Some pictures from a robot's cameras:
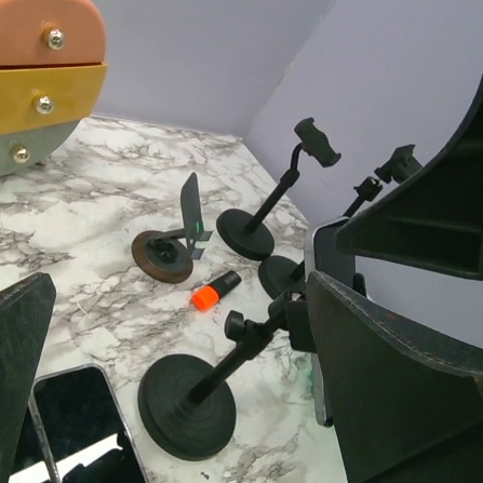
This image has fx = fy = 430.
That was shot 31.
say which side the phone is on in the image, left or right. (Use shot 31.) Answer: Left
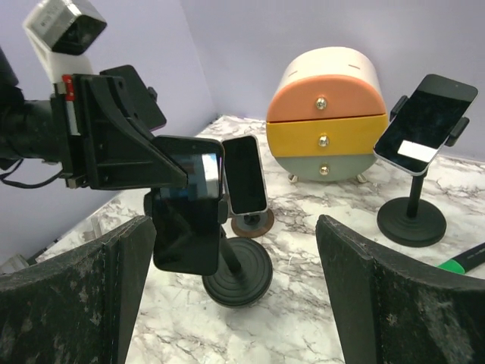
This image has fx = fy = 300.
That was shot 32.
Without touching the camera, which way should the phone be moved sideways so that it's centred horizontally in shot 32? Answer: Left
